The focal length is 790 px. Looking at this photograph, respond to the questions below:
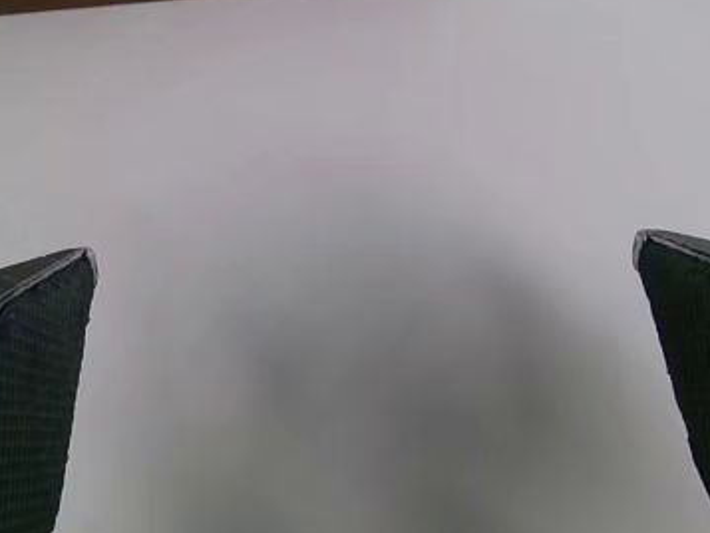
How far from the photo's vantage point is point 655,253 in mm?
102

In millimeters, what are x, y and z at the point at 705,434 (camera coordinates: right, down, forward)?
(38, 18, 90)

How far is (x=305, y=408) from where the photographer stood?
16.3 centimetres

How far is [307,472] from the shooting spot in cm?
15.5

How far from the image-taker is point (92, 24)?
240mm

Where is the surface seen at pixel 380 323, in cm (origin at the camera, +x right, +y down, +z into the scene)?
(0.6, 1.3, 18.0)

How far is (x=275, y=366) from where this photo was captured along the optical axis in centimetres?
16.8

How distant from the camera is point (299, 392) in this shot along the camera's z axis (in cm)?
16.5

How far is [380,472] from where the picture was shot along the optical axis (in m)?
0.158

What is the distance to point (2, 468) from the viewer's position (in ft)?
0.231

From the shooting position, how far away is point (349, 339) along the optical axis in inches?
6.94
